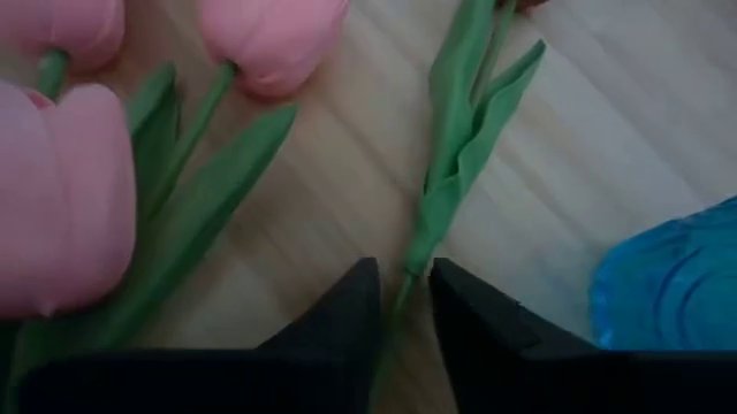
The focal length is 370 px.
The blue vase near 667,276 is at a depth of 9.0 cm.
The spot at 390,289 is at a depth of 10.1 cm.
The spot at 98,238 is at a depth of 6.7 cm.
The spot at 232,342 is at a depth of 9.0 cm.
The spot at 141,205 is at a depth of 8.6 cm.
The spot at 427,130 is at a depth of 11.7 cm.
